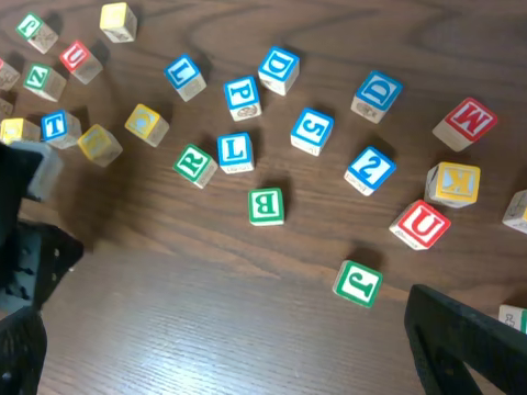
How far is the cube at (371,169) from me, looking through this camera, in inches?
12.1 in
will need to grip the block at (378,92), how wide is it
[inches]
1.2 in
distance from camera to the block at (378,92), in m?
0.317 m
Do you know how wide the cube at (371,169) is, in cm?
3.6 cm
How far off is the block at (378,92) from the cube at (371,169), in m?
0.071 m
